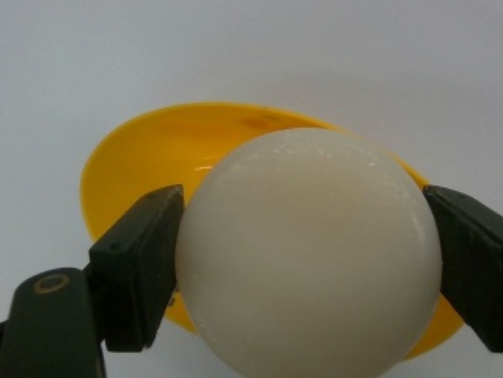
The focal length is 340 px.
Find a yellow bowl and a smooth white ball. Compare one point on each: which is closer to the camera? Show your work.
Yellow bowl: pixel (162, 150), depth ≈ 12.0 cm
Smooth white ball: pixel (308, 255), depth ≈ 8.1 cm
Comparison: 8.1 < 12.0
Closer to the camera: smooth white ball
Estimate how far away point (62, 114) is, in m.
0.170
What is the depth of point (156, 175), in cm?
12.6
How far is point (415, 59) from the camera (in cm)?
14.7
